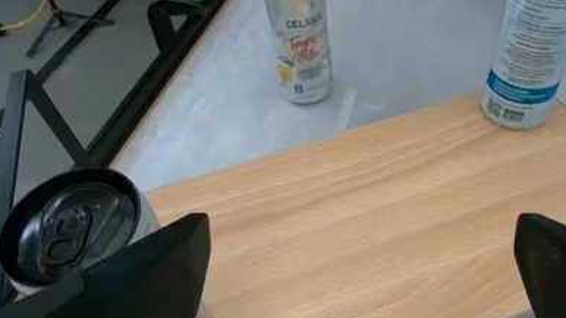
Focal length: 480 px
I want to know how far the board seen at (430, 219) is from the spot at pixel (403, 38). Reply in plain English. I get 0.305 metres.
I want to know how far the spot at pixel (181, 188) is from the spot at pixel (195, 113). Reply in plain English. I get 0.149 metres.
I want to know how far the spot at pixel (197, 49) is from the spot at pixel (21, 32). Reply in plain English. I get 2.164 metres.
I want to know how far the spot at pixel (40, 72) is from the spot at pixel (556, 139). Reply in plain English. I get 2.196 metres.
I want to know how far the spot at pixel (181, 188) is from the camera. Reply in plain English. 0.403 metres or so.
What's the camera depth reading for the spot at pixel (403, 38)? Reply in plain English. 0.583 metres from the camera.
distance camera the spot at pixel (21, 32)
Reply in plain English. Roughly 2.376 metres.
